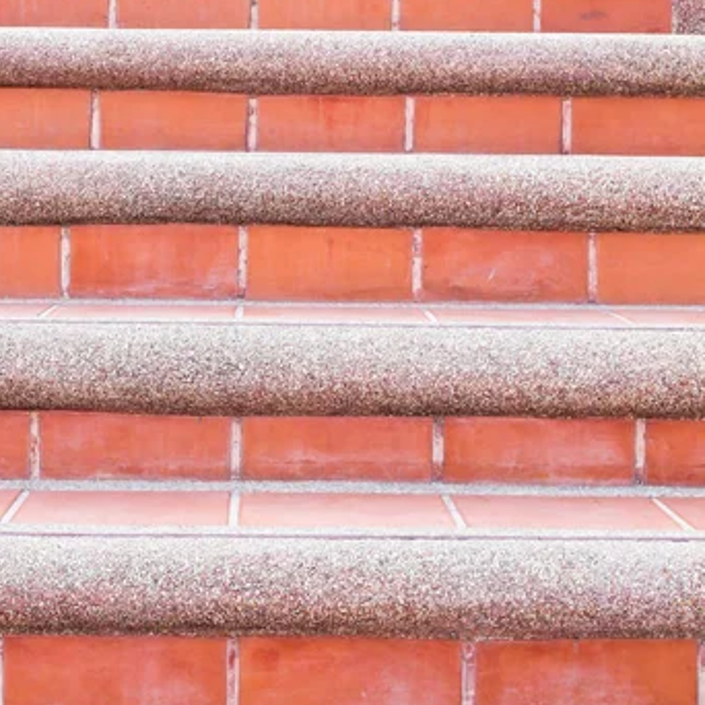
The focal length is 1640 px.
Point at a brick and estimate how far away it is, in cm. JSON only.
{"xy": [114, 683], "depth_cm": 148.1}
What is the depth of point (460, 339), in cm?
162.0
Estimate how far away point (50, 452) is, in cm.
163.6
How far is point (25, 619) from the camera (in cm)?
145.8
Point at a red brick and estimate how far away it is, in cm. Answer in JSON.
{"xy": [349, 685], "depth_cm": 147.7}
